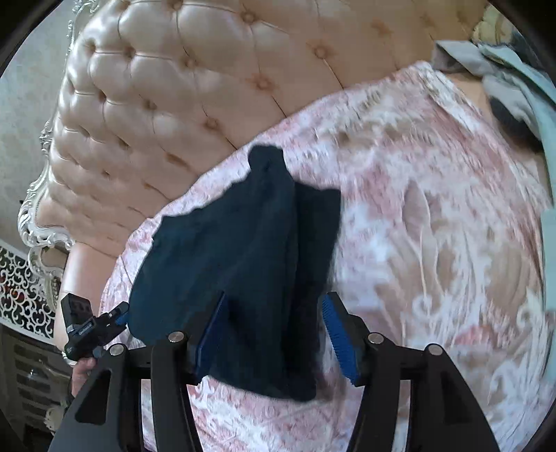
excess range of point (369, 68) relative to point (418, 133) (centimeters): 13.0
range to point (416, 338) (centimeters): 10.9
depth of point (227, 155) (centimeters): 46.0
